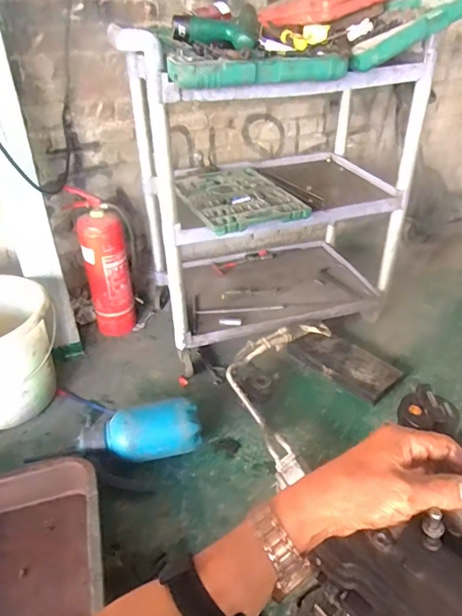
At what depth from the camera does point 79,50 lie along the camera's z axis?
1202 millimetres

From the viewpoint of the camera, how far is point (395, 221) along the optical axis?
129.5 centimetres

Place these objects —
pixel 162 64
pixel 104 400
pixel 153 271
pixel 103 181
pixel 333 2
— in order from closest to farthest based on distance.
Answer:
1. pixel 162 64
2. pixel 333 2
3. pixel 104 400
4. pixel 103 181
5. pixel 153 271

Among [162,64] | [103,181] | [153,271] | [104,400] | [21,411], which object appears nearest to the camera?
[162,64]

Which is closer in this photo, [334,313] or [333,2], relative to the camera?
[333,2]

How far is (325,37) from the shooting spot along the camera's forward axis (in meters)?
1.040

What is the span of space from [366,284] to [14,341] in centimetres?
104.1

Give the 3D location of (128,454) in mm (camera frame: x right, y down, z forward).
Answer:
(-237, 337, 1062)

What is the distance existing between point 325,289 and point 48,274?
0.831 m

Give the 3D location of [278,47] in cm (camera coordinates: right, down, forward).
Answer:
(10.0, -54.2, 96.0)

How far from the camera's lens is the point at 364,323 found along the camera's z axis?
1493 millimetres

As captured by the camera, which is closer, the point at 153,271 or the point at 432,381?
the point at 432,381

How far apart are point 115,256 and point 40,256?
20.4cm

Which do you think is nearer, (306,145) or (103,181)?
(103,181)

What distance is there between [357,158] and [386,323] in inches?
28.57

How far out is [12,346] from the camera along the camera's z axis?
1.095 metres

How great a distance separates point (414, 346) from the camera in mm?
1400

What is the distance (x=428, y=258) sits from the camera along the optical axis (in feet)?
5.642

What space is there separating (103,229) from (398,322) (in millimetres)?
948

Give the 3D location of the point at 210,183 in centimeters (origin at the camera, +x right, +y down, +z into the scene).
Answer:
(-5.9, -35.7, 132.3)

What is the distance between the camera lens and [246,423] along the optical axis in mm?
1205

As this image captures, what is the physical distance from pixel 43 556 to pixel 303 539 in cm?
82.7

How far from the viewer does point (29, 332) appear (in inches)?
43.27
